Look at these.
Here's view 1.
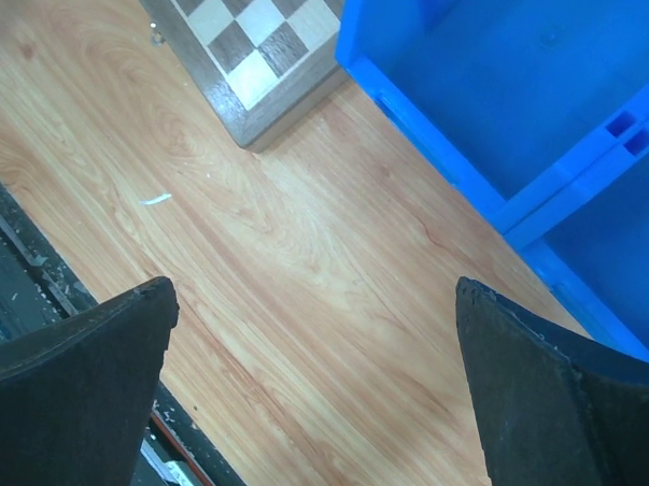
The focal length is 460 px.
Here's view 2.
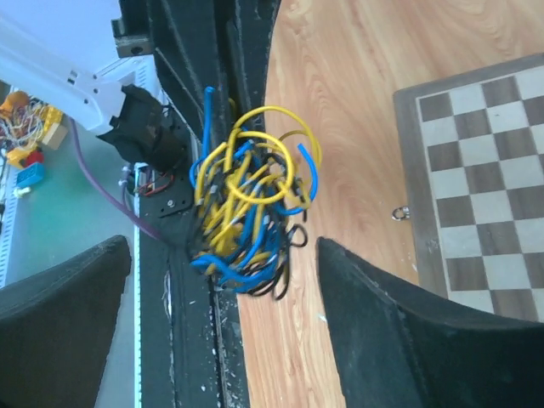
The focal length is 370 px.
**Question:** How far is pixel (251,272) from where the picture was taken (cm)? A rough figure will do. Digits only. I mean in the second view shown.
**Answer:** 13

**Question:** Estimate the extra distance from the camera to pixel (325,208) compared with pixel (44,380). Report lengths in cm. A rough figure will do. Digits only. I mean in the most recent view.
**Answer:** 38

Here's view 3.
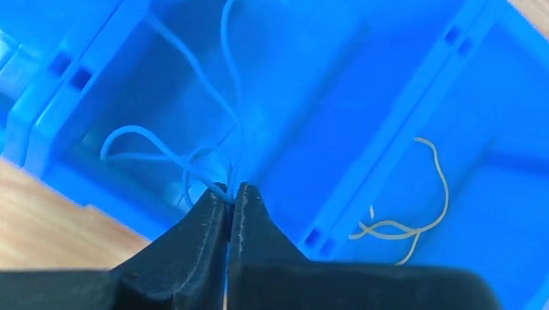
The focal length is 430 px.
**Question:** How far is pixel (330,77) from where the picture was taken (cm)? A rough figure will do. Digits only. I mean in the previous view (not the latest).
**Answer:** 52

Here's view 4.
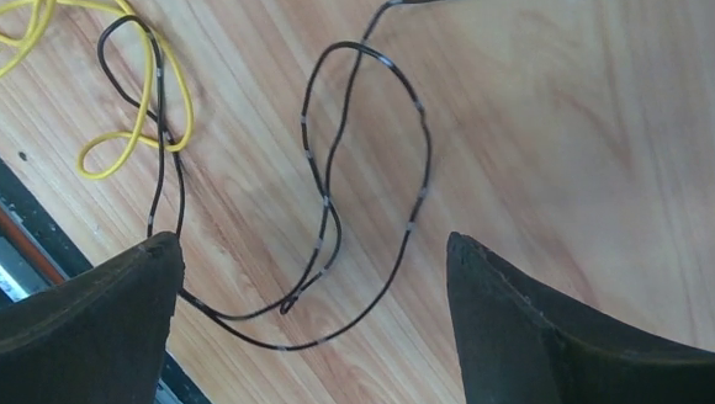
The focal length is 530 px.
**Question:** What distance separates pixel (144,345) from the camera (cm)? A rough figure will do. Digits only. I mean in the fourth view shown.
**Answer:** 12

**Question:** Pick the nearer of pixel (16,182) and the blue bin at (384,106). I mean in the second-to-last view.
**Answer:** blue bin at (384,106)

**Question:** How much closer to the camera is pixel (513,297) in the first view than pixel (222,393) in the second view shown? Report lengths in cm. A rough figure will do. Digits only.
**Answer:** 12

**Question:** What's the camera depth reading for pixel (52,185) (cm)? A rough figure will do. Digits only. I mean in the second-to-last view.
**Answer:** 24

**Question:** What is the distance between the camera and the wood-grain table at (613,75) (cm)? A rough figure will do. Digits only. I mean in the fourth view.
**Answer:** 14

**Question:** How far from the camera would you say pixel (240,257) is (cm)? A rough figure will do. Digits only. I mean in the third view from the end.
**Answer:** 13

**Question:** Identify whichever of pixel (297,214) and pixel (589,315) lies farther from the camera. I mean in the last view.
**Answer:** pixel (297,214)

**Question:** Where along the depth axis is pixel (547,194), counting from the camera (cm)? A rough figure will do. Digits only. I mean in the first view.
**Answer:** 22

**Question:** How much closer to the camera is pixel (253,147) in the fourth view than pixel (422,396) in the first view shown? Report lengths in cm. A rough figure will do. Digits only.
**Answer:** 17

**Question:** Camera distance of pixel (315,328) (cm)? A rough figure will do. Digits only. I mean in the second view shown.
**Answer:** 41

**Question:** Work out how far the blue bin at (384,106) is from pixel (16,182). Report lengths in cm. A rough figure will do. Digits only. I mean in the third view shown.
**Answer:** 25

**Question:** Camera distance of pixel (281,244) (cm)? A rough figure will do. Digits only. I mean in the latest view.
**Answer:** 18

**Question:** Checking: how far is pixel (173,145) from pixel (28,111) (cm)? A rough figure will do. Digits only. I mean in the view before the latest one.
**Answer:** 13

